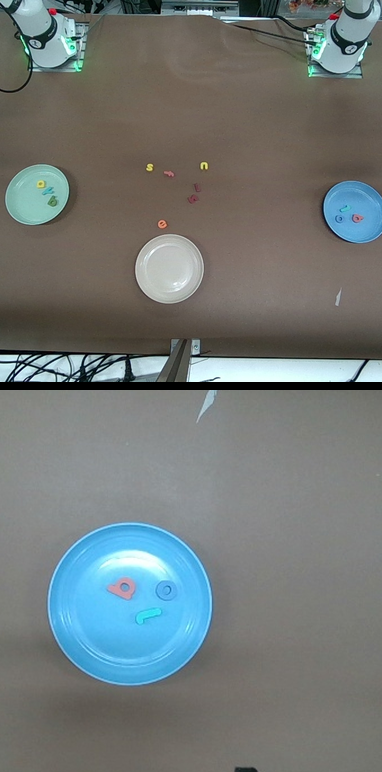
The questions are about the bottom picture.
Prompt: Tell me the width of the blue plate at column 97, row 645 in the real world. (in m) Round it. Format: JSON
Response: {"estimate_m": 0.20}

